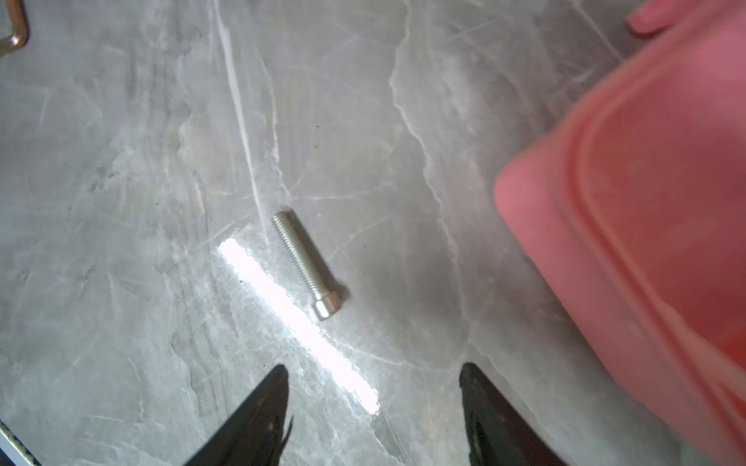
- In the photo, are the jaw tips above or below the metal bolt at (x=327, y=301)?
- Below.
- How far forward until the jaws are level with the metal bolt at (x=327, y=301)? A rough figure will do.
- Approx. 57 mm.
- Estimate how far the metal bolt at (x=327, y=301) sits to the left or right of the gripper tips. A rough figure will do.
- Left by 24 mm.
